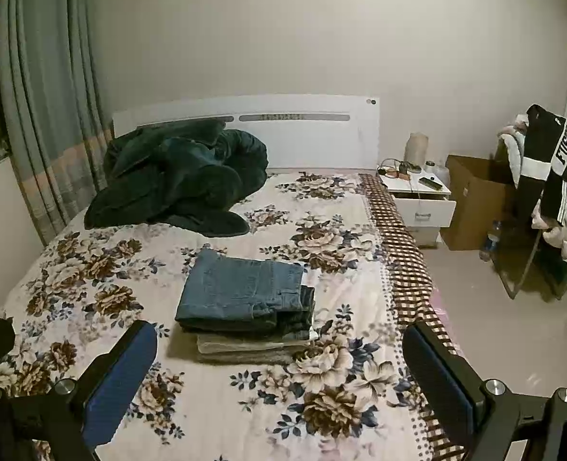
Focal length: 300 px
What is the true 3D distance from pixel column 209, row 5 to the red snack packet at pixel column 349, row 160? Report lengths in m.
The camera can't see the red snack packet from here.
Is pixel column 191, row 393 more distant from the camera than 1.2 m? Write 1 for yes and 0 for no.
0
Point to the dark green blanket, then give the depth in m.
column 179, row 180, 1.2 m
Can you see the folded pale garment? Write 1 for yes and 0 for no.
1
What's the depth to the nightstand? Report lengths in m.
In camera coordinates, the nightstand has a depth of 1.6 m.
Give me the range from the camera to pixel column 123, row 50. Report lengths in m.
From where the picture was taken, pixel column 123, row 50 is about 1.5 m away.
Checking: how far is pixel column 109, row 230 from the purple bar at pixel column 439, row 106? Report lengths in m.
This photo doesn't show any purple bar.
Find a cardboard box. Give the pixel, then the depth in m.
column 471, row 199, 1.6 m
